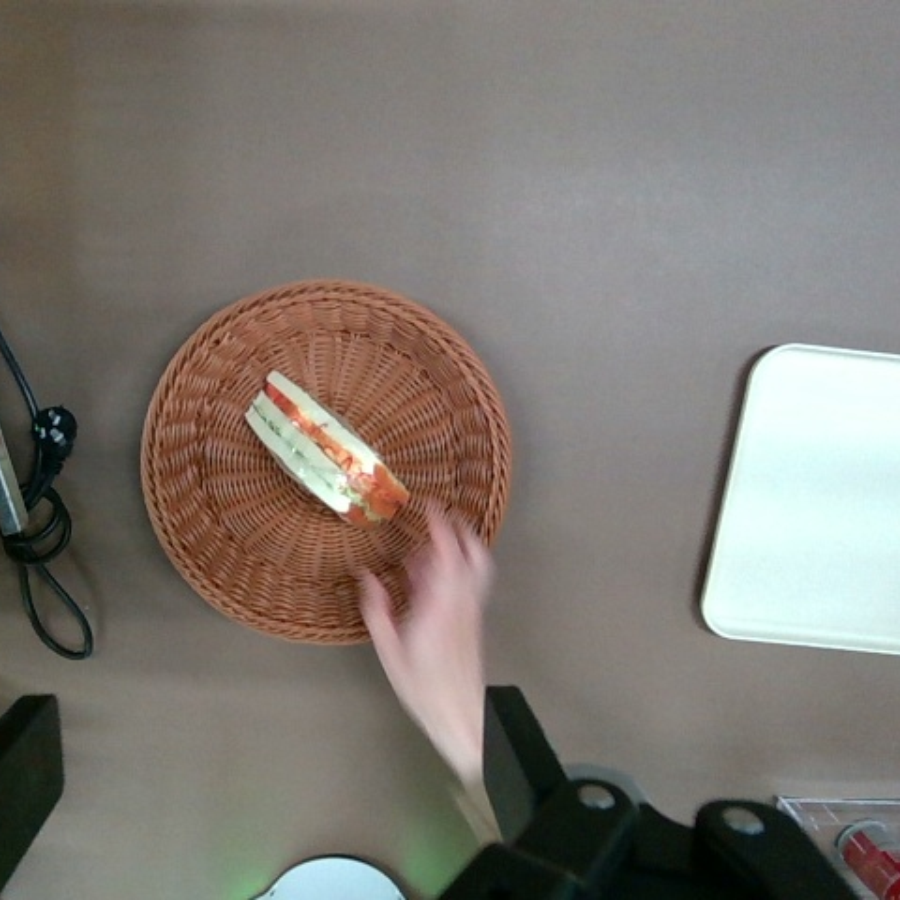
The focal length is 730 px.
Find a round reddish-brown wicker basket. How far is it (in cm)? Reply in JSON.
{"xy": [229, 525], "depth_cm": 62.8}
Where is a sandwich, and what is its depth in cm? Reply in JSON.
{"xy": [323, 450], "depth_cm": 52.2}
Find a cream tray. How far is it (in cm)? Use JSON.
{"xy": [850, 507], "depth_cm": 63.5}
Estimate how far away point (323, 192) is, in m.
0.586
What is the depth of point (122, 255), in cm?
59.7
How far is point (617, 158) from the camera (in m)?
0.579
